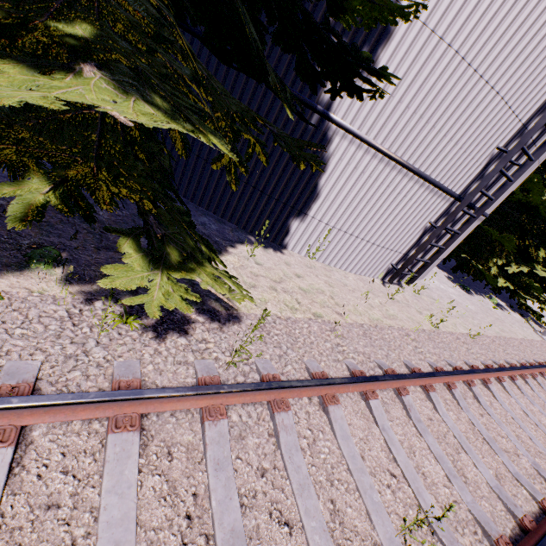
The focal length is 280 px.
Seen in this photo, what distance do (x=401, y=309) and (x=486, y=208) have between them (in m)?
3.20

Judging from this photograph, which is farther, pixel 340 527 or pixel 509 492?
pixel 509 492

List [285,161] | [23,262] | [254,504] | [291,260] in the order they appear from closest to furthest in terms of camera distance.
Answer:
[254,504] < [23,262] < [285,161] < [291,260]

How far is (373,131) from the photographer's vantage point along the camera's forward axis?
520 centimetres

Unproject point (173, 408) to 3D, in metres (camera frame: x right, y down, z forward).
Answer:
(-0.89, 1.21, 2.48)

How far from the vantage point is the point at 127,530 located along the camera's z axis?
6.03 feet

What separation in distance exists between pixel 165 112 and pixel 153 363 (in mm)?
2285

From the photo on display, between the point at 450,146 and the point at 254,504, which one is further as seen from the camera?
the point at 450,146

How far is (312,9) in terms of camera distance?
14.0ft

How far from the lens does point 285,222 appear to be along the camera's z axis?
20.4 feet

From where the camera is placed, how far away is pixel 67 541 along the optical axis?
5.61 ft

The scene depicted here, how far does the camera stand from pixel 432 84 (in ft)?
15.7

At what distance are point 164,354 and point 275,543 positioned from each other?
1895mm

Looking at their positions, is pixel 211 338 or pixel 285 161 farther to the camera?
pixel 285 161

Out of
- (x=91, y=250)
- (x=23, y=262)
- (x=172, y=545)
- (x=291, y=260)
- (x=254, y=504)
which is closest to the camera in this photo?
(x=172, y=545)

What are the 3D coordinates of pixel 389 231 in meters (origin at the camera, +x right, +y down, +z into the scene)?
(2.85, -1.02, 6.75)

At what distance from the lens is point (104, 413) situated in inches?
86.4

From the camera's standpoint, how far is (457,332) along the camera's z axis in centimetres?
773

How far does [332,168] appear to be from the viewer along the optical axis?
18.3 feet

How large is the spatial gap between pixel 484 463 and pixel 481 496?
2.15 ft

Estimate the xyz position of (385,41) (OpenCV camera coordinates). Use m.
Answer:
(1.80, -3.72, 4.43)

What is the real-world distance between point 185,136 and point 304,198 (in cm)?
315

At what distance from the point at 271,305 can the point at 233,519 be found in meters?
2.90
